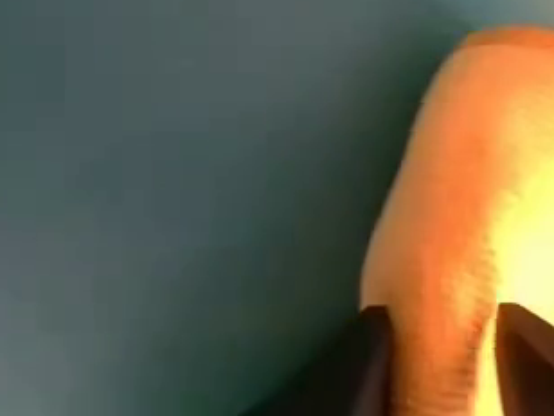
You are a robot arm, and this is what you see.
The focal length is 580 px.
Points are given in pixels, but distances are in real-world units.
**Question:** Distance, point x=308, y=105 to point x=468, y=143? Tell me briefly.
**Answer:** Estimated: 3.3cm.

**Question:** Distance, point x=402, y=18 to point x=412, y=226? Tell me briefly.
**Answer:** Estimated: 4.5cm.

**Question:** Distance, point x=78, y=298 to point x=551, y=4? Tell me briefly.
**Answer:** Estimated: 12.5cm.

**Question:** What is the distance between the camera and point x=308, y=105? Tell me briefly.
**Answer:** Estimated at 11.9cm.

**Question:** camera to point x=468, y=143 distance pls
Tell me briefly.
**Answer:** Maybe 10.6cm.

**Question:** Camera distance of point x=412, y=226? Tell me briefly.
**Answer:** I'd say 10.6cm.

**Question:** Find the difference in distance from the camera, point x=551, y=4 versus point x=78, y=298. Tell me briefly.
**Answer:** About 2.2cm further away.

